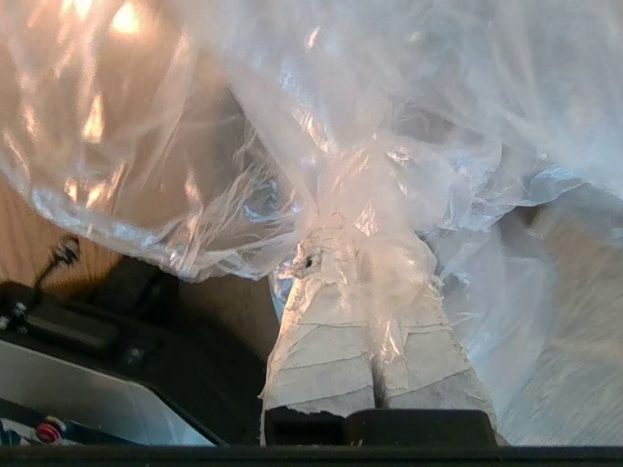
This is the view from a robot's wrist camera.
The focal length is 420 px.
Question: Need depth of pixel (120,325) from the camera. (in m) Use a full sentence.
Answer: From the lens, pixel (120,325) is about 0.475 m away.

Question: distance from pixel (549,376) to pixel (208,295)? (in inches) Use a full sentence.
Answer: The vector from pixel (549,376) to pixel (208,295) has a length of 21.5 in.

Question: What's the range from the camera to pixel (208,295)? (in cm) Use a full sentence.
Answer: Pixel (208,295) sits 67.6 cm from the camera.

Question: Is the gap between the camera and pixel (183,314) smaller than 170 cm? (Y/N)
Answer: Y

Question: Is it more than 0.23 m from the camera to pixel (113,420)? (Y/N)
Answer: Y

